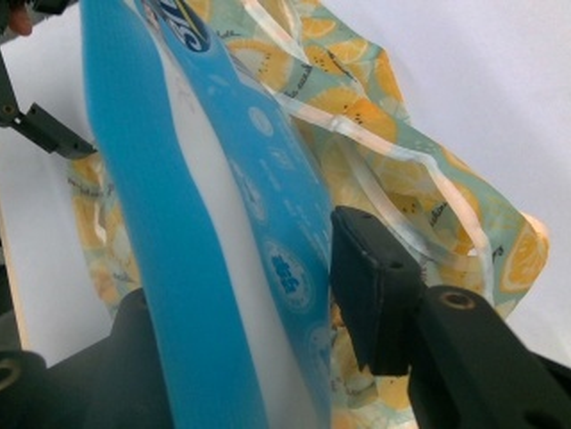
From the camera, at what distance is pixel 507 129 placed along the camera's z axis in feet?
0.96

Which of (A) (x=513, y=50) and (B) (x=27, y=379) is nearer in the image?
(B) (x=27, y=379)

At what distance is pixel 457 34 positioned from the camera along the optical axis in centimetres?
31.0

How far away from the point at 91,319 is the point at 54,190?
0.394 feet

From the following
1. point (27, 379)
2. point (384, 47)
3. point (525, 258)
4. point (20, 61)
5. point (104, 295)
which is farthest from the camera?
point (20, 61)

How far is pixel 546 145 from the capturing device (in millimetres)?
286

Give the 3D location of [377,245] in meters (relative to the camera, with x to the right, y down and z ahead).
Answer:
(0.019, 0.006, 0.081)

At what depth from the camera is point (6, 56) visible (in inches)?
14.32

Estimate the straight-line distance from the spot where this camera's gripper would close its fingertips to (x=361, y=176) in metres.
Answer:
0.07

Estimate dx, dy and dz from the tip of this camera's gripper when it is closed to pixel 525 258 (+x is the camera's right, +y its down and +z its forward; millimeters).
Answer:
(97, 11, 50)

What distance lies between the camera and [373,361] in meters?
0.08

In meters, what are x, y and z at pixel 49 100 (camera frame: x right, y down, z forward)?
(-0.224, -0.108, 0.346)

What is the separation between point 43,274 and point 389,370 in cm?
32.6

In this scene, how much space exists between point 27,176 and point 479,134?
37.7 centimetres

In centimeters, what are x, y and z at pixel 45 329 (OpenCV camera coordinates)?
(-19.8, 9.5, 30.2)

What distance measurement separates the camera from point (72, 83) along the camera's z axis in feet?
1.14

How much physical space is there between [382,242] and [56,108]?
1.198 feet

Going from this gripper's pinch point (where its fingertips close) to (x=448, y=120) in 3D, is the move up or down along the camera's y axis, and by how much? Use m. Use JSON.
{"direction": "up", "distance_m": 0.076}

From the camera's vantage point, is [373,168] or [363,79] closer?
[373,168]

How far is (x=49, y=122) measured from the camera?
0.20 metres

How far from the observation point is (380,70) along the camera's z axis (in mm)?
296

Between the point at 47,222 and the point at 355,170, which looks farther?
the point at 47,222

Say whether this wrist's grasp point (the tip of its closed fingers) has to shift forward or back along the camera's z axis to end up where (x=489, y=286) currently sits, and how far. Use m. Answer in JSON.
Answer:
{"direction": "forward", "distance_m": 0.050}

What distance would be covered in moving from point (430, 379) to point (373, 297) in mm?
16

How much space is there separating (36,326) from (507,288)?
334 millimetres

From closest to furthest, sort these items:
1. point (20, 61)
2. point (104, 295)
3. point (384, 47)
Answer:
point (104, 295) → point (384, 47) → point (20, 61)

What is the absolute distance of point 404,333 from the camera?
7.6 cm
